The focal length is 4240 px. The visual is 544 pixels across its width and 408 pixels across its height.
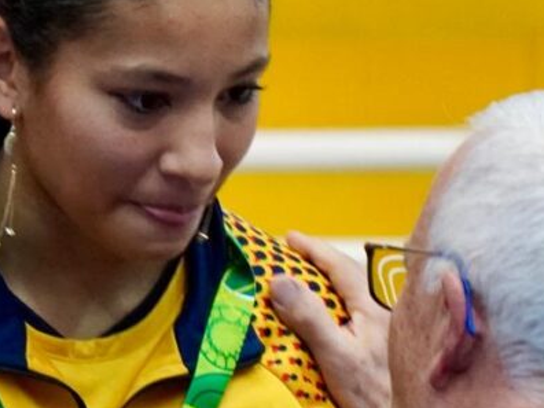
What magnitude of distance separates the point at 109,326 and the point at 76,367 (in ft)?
0.34

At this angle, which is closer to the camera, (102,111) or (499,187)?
(499,187)

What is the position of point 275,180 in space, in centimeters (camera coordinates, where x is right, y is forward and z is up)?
(1, 909, 5)

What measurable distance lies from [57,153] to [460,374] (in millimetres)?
653

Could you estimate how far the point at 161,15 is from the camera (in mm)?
3539

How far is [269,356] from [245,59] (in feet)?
1.23

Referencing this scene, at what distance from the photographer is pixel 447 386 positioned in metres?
3.12

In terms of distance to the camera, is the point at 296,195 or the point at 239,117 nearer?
the point at 239,117

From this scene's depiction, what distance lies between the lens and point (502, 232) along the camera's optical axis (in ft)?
9.81

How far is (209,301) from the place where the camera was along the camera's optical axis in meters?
3.91

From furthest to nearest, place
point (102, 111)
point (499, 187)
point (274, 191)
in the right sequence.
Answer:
point (274, 191) → point (102, 111) → point (499, 187)

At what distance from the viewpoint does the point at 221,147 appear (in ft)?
12.1

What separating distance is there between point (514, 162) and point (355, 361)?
0.87m

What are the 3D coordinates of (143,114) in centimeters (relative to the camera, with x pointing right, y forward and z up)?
(-11, 359, 8)

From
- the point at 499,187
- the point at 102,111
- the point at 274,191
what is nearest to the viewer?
the point at 499,187

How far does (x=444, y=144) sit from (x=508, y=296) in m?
2.83

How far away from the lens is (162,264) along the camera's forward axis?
12.9ft

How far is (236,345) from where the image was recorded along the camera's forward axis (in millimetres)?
3831

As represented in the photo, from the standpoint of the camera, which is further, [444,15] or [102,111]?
[444,15]

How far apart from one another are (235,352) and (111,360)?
0.12m

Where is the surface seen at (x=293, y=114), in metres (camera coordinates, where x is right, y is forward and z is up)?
(0.05, 9.04, 0.19)

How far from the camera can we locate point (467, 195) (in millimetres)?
3064

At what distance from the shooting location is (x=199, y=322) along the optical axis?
3870 millimetres
